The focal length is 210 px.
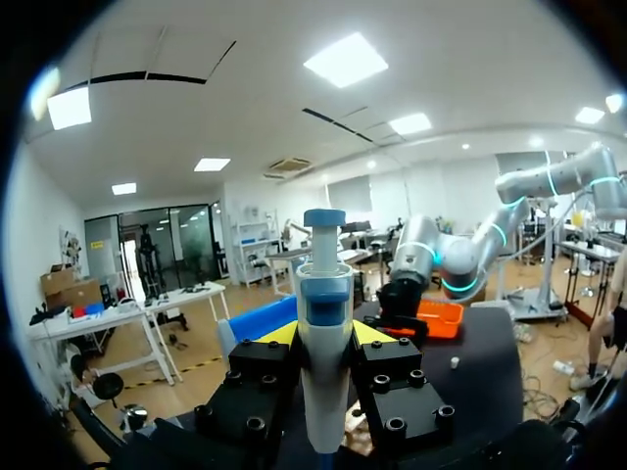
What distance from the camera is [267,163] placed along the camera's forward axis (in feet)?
13.045

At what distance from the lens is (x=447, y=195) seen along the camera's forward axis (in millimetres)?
4472

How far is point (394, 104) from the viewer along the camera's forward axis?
83.98 inches

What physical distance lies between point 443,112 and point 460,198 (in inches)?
108.14

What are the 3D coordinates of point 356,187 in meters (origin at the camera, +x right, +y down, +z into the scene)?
(0.970, -1.725, 6.037)

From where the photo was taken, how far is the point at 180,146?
224.5 cm

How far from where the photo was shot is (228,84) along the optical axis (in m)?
1.378

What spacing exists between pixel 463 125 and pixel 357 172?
3328 mm

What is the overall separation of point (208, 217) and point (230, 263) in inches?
67.95

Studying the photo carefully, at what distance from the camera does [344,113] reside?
2369mm

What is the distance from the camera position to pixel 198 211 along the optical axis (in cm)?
513.9

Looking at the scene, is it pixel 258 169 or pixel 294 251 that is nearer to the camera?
pixel 294 251

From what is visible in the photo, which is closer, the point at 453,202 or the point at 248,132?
the point at 248,132

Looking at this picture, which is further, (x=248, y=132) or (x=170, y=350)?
(x=248, y=132)

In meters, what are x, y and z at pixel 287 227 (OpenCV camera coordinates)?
(-0.551, -0.263, 3.133)

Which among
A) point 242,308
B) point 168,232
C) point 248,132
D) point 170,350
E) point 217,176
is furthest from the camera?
point 168,232

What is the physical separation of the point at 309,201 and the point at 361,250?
4133mm

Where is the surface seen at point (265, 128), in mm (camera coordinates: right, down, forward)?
(-809, -1628, 2507)

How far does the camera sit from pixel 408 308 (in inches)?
14.58

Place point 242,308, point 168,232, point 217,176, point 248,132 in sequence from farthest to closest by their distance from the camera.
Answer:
point 168,232 > point 217,176 > point 242,308 > point 248,132

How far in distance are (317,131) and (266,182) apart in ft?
9.708

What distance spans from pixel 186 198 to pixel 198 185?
2.946ft

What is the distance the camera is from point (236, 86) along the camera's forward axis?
1445 millimetres
